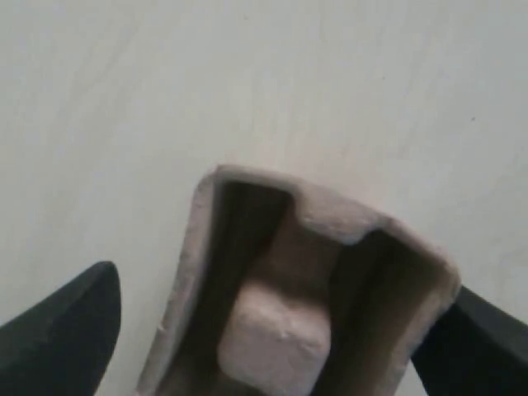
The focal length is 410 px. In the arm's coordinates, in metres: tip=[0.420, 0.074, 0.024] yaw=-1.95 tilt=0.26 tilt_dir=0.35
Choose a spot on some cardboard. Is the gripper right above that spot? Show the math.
Cardboard: at (280, 273)
Spot straight below the gripper: (260, 289)
Offset right in the picture ≈ 0.006 m
Offset up in the picture ≈ 0.006 m
Picture right, in the arm's axes = (cos(yaw), sin(yaw)) = (cos(-1.95), sin(-1.95)) = (-0.370, -0.929)
Picture up, in the arm's axes = (-sin(yaw), cos(yaw)) = (0.929, -0.370)
Move = offset right × picture right + offset up × picture up = 0.006 × (-0.370, -0.929) + 0.006 × (0.929, -0.370) = (0.003, -0.008) m
Goal = tip + move = (0.420, 0.074) + (0.003, -0.008) = (0.423, 0.066) m
Distance to move = √(0.003² + (-0.008)²) = 0.009 m
Lined up (within 0.02 m)? 0.009 < 0.02, so yes
